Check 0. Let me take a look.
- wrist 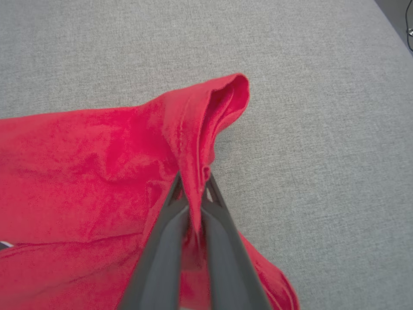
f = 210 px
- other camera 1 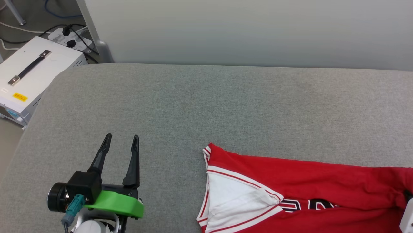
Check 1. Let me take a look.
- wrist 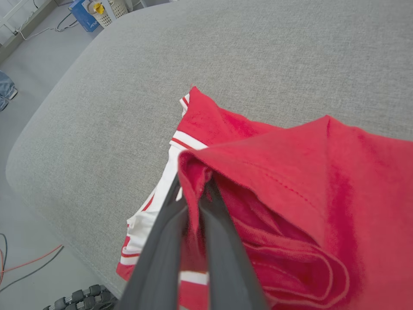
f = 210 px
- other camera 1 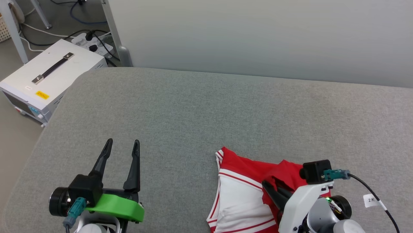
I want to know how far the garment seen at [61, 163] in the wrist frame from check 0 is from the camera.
13.3 centimeters
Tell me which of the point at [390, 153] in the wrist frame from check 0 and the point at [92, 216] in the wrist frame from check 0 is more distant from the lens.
The point at [390, 153] in the wrist frame from check 0
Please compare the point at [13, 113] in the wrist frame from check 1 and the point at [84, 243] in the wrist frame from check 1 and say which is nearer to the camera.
The point at [84, 243] in the wrist frame from check 1
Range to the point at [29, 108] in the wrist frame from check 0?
14.5 centimeters
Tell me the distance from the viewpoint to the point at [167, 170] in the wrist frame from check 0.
13.7 centimeters
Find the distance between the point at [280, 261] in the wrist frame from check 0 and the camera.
14.1 centimeters
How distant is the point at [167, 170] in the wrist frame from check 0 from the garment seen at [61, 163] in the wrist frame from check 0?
7.2 centimeters
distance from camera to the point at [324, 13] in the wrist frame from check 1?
24.8 centimeters
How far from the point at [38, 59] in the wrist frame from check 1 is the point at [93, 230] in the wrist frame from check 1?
218.4 centimeters
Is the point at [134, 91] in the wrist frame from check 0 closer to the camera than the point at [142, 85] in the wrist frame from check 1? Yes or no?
Yes
